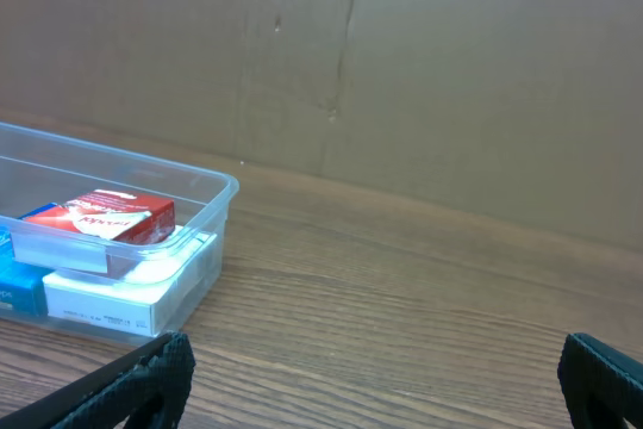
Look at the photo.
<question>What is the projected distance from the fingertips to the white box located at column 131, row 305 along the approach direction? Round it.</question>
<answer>15cm</answer>
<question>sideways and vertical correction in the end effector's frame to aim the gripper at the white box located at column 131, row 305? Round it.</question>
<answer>left by 17cm; down by 10cm</answer>
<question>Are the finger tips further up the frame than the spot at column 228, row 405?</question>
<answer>yes</answer>
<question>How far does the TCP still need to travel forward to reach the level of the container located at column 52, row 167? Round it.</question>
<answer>28cm</answer>
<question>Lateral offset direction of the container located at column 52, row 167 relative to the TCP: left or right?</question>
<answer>left</answer>
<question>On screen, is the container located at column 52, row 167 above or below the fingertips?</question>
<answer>above</answer>
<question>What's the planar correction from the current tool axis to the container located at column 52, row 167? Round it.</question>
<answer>left by 31cm; down by 4cm</answer>
